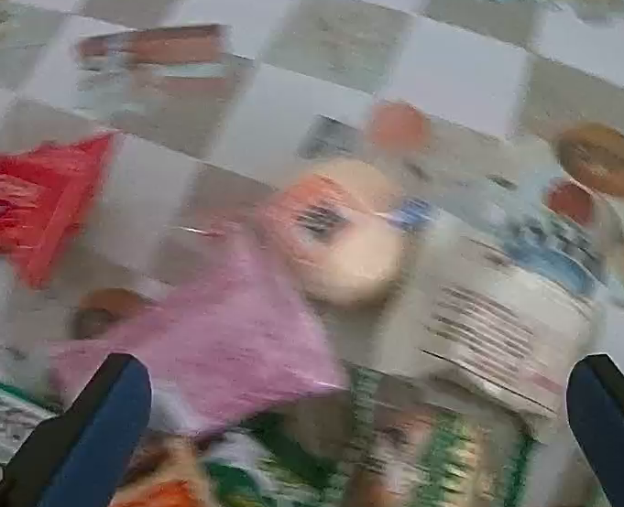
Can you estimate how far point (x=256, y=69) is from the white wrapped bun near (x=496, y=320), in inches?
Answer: roughly 6.9 inches
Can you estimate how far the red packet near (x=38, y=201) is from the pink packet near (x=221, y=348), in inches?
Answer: roughly 4.3 inches
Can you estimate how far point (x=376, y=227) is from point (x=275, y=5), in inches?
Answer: roughly 6.5 inches
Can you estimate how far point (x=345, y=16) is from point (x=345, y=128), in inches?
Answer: roughly 2.9 inches
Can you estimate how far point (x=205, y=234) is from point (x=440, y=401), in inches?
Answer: roughly 5.0 inches
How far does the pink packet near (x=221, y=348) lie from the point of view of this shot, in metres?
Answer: 0.176 metres, roughly.
